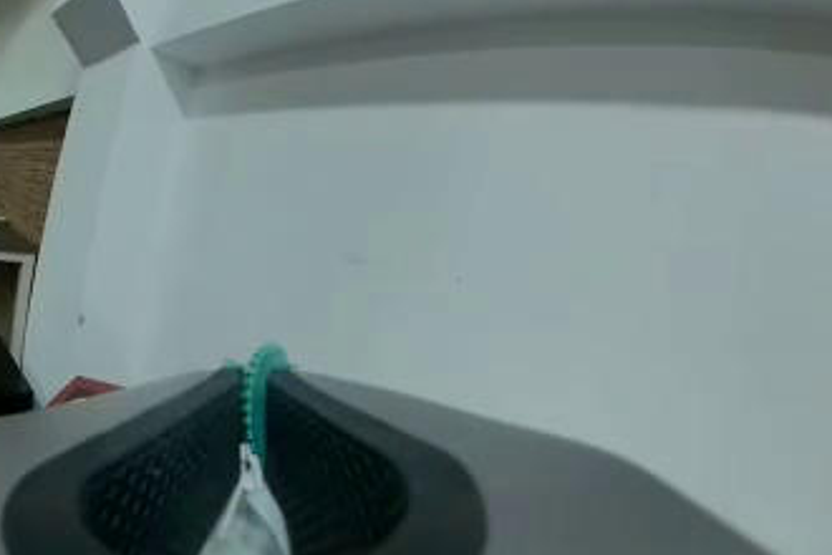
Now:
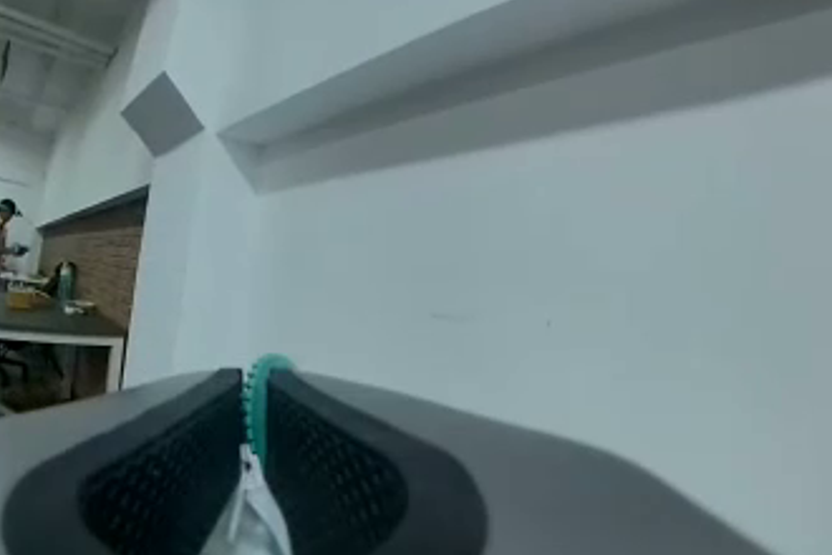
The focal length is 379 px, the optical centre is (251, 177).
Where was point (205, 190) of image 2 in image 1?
[132, 107]
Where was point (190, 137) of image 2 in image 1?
[123, 49]
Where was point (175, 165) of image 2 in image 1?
[103, 78]
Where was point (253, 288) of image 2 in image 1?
[172, 213]
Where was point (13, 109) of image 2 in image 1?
out of view
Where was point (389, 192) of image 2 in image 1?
[322, 132]
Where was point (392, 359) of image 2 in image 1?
[303, 296]
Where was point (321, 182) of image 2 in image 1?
[255, 113]
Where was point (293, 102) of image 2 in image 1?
[239, 25]
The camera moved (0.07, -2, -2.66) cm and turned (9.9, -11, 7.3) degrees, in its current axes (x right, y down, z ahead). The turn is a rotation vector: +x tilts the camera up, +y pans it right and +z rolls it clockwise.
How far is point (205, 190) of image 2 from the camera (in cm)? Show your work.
In image 1: (132, 107)
Lens distortion: small
Corrected for the turn = (132, 107) rotated by (-9.9, 11, -7.3) degrees = (206, 185)
Disparity in y = 185 - 190 = -5 px, too small to triangulate
Estimated depth ≈ 104.1 cm
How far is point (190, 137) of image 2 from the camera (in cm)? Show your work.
In image 1: (123, 49)
Lens distortion: small
Corrected for the turn = (123, 49) rotated by (-9.9, 11, -7.3) degrees = (193, 134)
Disparity in x = 193 - 190 = 3 px, too small to triangulate
Estimated depth ≈ 116.5 cm
